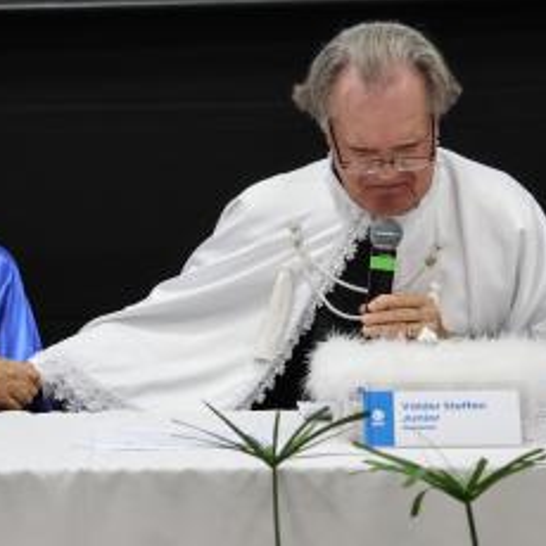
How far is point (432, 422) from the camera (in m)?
2.38
